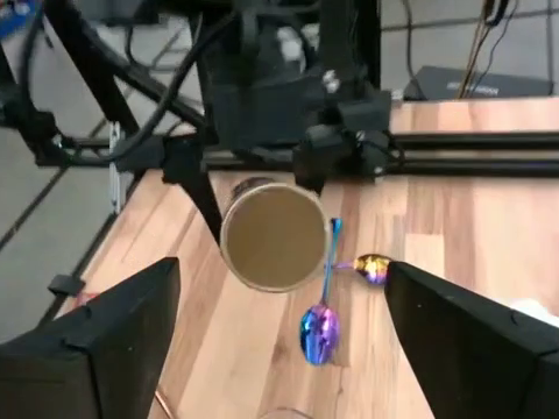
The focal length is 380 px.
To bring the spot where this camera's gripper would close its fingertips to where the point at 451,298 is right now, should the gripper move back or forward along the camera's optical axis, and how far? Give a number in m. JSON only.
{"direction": "back", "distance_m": 0.027}

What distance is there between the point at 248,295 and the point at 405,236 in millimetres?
214

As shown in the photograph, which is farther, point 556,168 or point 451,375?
point 556,168

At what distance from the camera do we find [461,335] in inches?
3.04

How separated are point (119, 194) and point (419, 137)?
494 mm

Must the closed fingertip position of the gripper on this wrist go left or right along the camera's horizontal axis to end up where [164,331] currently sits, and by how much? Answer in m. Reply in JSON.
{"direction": "left", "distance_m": 0.030}

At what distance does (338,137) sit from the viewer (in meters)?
0.258

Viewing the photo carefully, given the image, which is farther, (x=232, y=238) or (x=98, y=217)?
(x=98, y=217)

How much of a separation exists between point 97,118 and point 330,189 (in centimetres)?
265.4

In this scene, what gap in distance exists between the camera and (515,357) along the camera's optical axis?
0.213 ft

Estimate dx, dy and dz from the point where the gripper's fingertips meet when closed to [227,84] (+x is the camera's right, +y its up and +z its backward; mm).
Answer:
(-30, 87, -96)

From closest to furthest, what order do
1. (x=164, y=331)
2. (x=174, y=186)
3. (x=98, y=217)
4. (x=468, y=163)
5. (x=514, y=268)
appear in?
(x=164, y=331)
(x=514, y=268)
(x=468, y=163)
(x=174, y=186)
(x=98, y=217)

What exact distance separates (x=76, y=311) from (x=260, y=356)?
38.3 centimetres

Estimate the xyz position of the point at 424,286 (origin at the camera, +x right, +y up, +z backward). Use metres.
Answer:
(0.033, -0.018, -0.090)

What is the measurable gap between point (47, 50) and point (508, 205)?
177.56 inches

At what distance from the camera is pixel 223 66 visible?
218mm

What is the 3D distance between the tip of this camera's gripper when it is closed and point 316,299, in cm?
36.5

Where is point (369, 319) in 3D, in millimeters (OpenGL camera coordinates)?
(100, -123, -433)

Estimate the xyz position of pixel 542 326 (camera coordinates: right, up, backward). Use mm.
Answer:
(46, -21, -70)

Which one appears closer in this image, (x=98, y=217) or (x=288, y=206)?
(x=288, y=206)

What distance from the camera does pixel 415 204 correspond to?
1.739ft

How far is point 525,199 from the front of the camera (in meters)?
0.504

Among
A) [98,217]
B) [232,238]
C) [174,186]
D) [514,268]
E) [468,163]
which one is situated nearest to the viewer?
[232,238]

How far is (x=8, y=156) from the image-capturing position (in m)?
2.540

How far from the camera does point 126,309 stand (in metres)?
0.071

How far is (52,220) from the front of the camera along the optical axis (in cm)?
198.0

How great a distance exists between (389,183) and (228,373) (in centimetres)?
34.1
